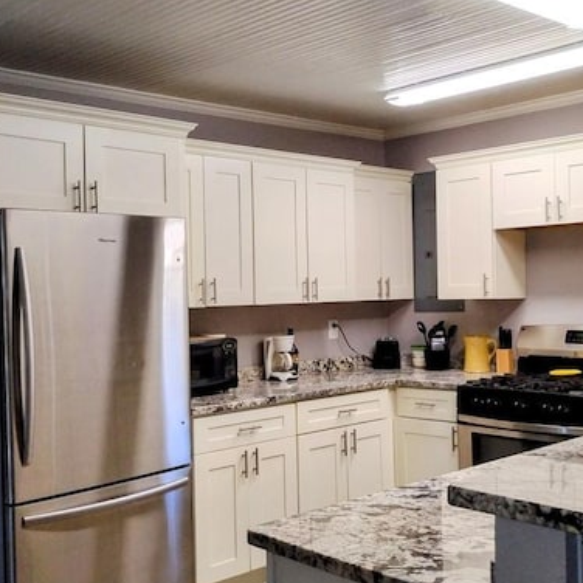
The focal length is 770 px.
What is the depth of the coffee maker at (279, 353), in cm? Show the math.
Edge pixels: (287, 331), (287, 380)
Physical span ≈ 27.9 cm
Span in the image = 380 − 331 = 49 px
Depth = focal length × physical span ÷ span in the image = 770 × 27.9 ÷ 49 = 438.4 cm
